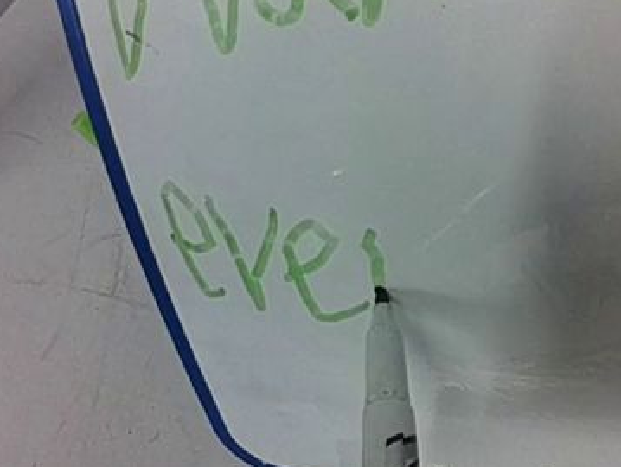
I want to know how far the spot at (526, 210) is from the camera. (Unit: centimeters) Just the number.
11.3
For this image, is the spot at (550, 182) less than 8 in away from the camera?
Yes
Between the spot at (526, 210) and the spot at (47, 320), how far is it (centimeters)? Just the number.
28.2
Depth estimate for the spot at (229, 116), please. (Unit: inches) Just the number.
5.1
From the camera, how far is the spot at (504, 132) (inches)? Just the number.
4.2
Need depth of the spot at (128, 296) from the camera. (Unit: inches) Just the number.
11.7
